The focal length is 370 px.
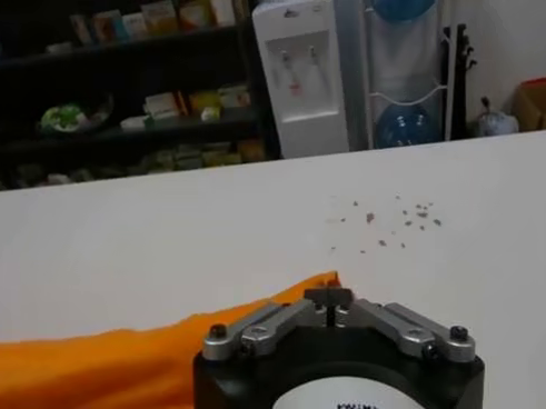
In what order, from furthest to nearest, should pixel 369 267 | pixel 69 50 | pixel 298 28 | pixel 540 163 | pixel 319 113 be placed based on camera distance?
pixel 69 50
pixel 319 113
pixel 298 28
pixel 540 163
pixel 369 267

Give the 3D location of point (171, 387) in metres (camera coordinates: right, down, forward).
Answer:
(-0.073, 0.134, 0.272)

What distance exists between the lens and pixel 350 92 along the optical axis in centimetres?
181.8

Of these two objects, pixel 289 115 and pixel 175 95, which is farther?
pixel 175 95

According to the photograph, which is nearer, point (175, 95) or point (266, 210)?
point (266, 210)

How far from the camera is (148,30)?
5.580 ft

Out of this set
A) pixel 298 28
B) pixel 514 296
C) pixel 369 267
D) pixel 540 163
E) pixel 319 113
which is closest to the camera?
pixel 514 296

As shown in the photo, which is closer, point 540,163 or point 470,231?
point 470,231

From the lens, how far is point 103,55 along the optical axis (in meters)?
1.892

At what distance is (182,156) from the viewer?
200.2 centimetres

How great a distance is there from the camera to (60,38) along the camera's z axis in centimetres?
189.9

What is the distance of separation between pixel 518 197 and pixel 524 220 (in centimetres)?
3.9

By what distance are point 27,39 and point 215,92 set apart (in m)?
0.978

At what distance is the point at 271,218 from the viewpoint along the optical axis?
435 millimetres

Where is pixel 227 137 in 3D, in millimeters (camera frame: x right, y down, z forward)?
(-240, -361, 2004)

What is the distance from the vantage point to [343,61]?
5.667ft

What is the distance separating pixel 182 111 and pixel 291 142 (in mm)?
634

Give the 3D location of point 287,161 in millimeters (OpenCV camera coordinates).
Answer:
(22, -62, 533)

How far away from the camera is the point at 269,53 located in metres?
1.405

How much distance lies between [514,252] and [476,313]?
8.1cm

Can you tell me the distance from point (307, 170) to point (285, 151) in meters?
1.132

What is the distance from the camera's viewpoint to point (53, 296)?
1.352 ft

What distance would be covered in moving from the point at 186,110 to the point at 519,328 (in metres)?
1.831
